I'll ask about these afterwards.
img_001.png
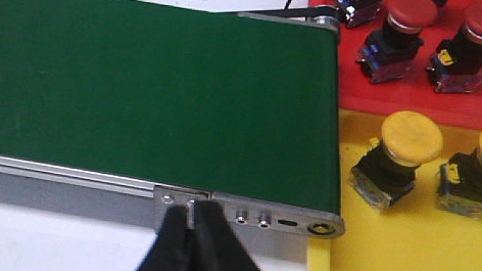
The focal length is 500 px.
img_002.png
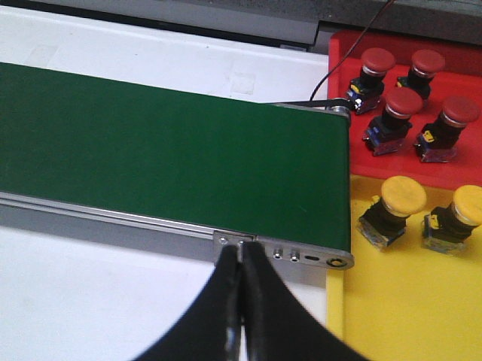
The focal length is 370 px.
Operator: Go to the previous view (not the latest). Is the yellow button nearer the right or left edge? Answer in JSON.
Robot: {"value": "right"}
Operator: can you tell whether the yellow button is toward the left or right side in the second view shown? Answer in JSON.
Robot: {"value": "right"}
